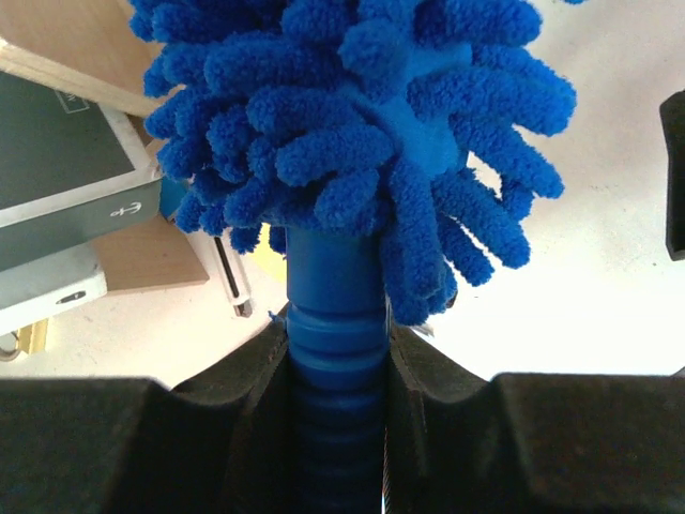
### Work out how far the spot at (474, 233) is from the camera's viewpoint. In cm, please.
9.1

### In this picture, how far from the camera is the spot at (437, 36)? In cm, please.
7.8

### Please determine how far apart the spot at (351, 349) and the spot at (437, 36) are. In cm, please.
6.7

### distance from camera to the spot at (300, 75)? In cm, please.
7.9

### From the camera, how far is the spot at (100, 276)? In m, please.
0.211

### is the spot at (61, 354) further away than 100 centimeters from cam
Nope.

